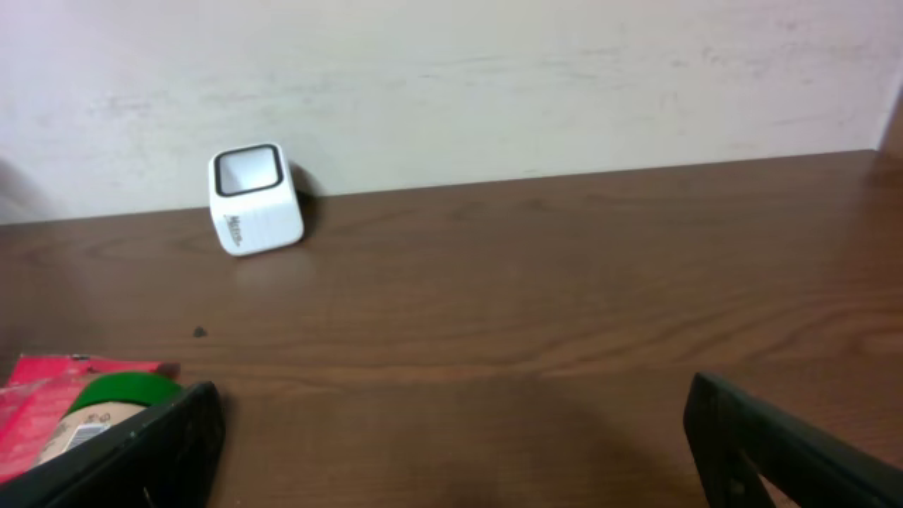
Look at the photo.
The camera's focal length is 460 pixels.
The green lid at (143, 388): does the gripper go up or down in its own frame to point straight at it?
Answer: down
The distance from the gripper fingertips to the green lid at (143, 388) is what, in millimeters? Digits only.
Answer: 233
